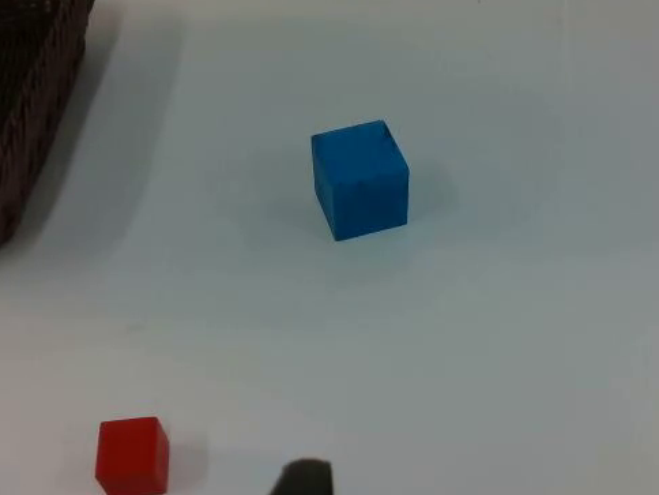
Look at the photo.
(1) What's the camera's distance to point (455, 375)? [cm]
Solution: 45.6 cm
(2) Depth to point (390, 239), please. [cm]
Solution: 53.1 cm
(3) Of point (203, 195) and the small red cube seen at (132, 457), which sits deeper in the scene?
Solution: point (203, 195)
